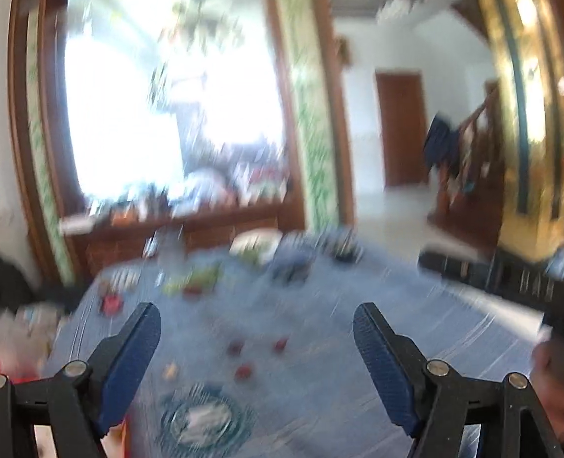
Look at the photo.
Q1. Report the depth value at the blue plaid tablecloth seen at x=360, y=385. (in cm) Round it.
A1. 41 cm, roughly.

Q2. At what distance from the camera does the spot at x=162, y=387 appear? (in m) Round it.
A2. The depth is 0.43 m.

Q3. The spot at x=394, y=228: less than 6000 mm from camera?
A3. Yes

